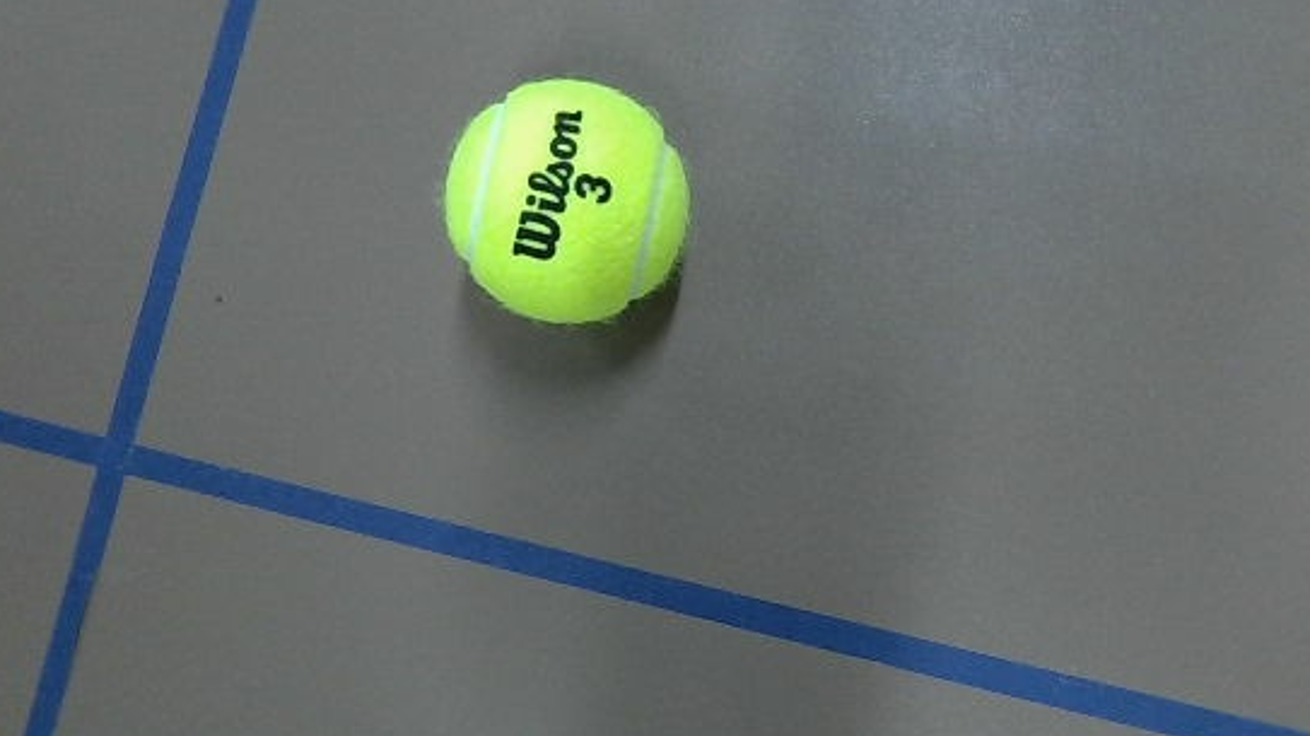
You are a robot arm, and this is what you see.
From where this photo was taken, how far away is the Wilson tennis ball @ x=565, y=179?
About 29.2 cm.
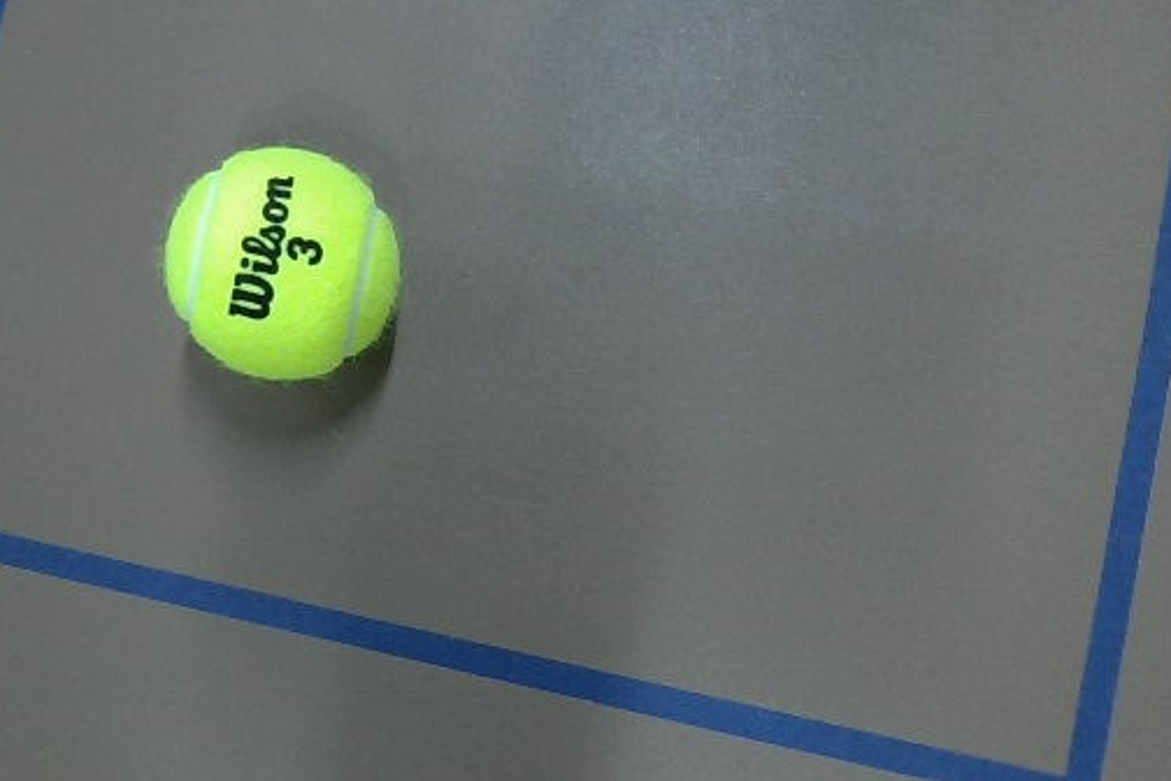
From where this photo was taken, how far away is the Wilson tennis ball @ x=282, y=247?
About 29.4 cm.
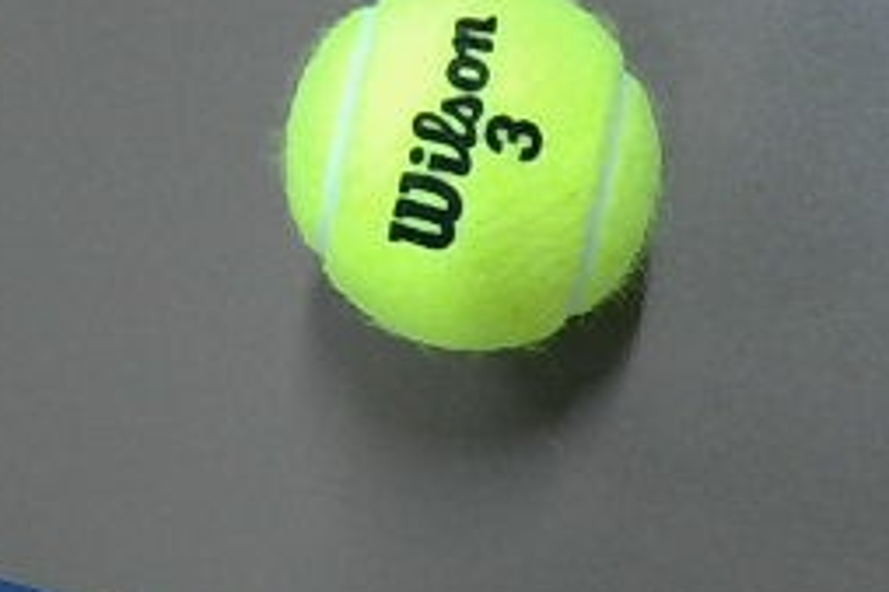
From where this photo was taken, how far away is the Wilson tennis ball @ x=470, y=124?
About 27.2 cm.
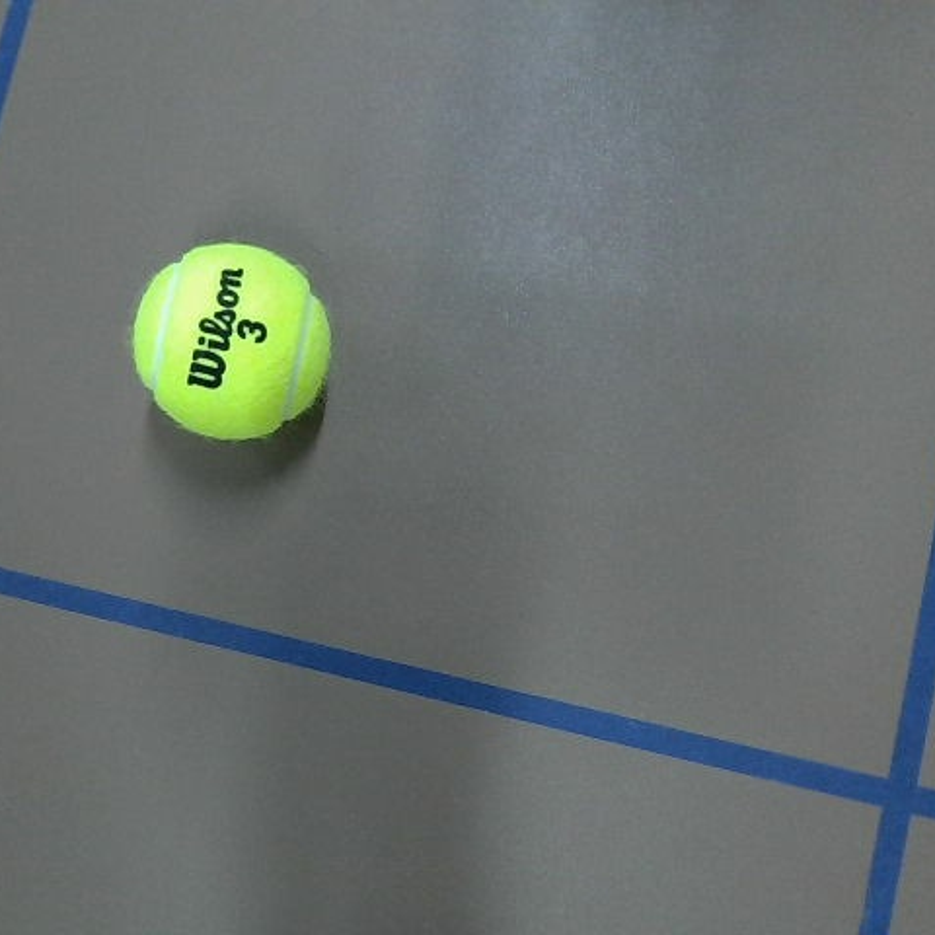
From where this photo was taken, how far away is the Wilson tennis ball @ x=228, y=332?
About 29.3 cm.
